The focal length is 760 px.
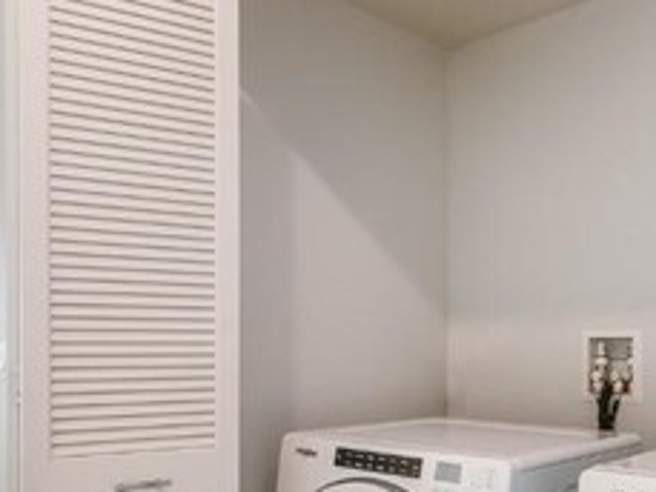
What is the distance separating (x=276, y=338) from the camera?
6.61 feet

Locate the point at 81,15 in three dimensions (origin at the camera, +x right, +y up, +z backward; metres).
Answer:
(-0.44, 0.40, -1.45)

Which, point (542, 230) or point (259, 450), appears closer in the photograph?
point (259, 450)

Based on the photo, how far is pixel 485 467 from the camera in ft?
4.43

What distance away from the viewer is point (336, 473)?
1.60 m

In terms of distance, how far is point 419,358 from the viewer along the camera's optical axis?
2.40 metres

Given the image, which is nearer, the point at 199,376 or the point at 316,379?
the point at 199,376

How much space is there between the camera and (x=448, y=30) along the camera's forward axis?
2.52 meters

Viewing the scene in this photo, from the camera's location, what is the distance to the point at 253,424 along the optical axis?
1.93 meters

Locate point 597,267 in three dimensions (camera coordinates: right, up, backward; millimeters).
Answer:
(768, -76, -2181)

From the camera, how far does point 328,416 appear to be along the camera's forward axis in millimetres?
2101

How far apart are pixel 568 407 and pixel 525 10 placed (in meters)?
1.18

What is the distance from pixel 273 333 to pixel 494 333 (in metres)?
0.76

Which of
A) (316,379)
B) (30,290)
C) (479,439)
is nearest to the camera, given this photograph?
(30,290)

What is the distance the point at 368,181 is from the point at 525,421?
2.86 ft

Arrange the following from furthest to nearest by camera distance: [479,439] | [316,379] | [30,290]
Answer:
[316,379] → [479,439] → [30,290]

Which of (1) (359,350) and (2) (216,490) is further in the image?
(1) (359,350)

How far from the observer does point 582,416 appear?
7.04 feet

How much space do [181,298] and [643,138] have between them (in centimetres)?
137

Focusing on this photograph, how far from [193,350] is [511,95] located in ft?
4.72

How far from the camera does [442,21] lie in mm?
2466

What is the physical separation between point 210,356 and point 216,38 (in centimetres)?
64

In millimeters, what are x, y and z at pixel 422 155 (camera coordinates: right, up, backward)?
(304, 269, -2507)
